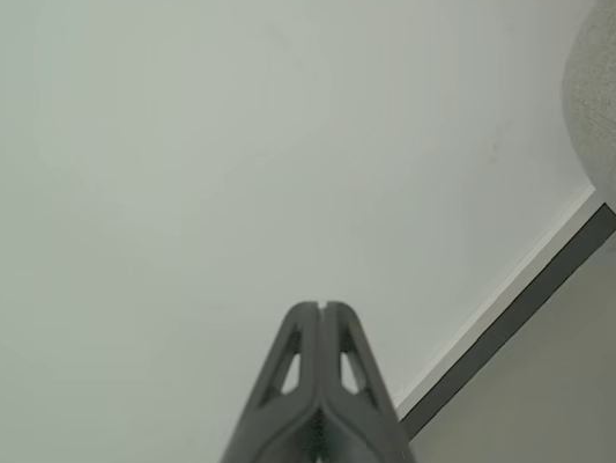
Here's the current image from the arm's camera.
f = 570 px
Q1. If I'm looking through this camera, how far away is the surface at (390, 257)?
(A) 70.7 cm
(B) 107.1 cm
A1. A

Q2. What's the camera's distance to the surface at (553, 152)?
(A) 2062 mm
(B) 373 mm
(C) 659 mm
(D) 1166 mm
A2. C

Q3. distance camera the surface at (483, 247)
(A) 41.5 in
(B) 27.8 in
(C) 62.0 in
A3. B

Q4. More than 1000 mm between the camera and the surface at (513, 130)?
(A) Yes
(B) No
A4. B

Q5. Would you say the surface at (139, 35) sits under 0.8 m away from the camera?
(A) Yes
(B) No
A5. A

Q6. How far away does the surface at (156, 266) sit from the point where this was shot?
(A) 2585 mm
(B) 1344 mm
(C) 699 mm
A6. C

